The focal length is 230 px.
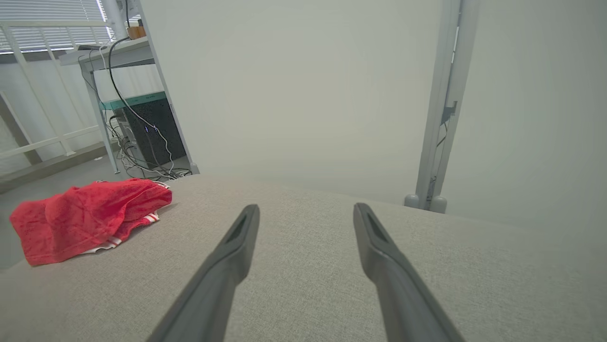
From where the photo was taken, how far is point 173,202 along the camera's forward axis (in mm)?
514

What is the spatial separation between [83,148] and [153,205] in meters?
2.707

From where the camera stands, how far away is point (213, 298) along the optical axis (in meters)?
0.064

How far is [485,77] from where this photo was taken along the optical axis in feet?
1.640

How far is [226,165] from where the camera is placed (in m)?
1.034

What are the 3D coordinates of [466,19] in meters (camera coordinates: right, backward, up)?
(0.344, -0.469, 0.357)

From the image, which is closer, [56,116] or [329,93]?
[329,93]

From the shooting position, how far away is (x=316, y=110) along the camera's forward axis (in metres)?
0.717

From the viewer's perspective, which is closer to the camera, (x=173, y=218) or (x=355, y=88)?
(x=173, y=218)

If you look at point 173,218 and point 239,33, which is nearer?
point 173,218

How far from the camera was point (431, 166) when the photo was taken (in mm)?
644

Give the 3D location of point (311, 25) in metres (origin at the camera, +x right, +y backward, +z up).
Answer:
(0.024, -0.611, 0.436)

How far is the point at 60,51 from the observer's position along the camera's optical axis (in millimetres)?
2047

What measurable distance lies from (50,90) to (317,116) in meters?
2.794

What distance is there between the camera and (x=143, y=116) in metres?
1.745

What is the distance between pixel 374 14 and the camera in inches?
21.15

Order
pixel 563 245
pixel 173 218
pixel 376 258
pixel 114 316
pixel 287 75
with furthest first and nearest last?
pixel 287 75
pixel 173 218
pixel 563 245
pixel 114 316
pixel 376 258

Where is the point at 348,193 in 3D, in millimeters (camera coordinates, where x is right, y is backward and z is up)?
(157, -799, -9)

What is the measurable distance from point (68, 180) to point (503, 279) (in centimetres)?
270.6

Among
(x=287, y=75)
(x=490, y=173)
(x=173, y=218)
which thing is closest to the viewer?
(x=173, y=218)

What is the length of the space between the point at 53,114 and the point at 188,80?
224.8cm

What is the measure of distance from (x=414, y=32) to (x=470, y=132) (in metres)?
0.270

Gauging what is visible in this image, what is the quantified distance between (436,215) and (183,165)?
192.4 cm
